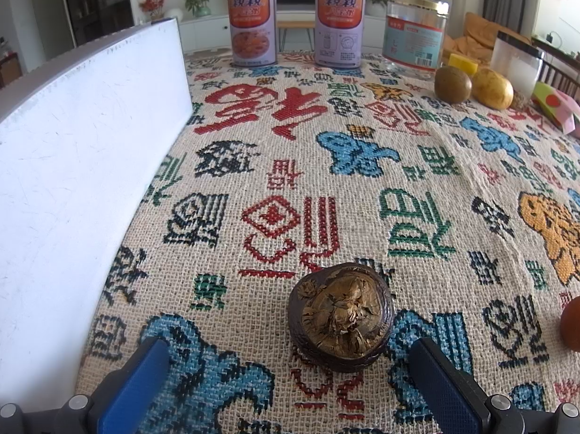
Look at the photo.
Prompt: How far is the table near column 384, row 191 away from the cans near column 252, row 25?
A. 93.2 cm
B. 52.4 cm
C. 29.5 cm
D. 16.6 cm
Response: C

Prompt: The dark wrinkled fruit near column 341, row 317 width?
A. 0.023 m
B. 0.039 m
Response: B

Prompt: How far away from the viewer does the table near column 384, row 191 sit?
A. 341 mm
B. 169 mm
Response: B

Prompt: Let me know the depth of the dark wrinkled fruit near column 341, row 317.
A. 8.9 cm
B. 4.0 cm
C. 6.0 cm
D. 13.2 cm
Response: A

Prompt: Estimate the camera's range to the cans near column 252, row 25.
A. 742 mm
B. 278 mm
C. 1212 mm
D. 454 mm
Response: B

